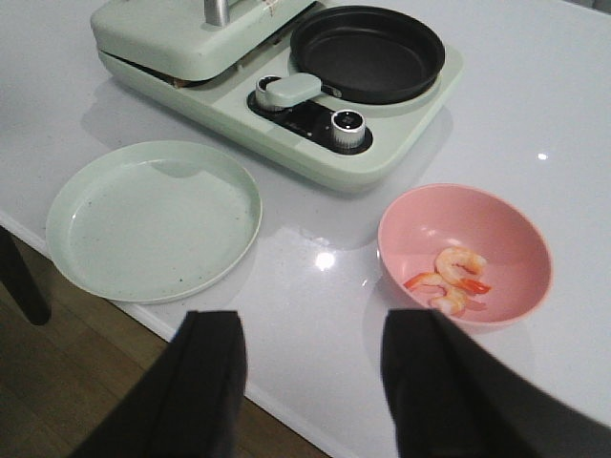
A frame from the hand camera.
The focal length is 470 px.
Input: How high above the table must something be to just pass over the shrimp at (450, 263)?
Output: 2.6 centimetres.
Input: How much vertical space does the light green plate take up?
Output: 1.9 centimetres.
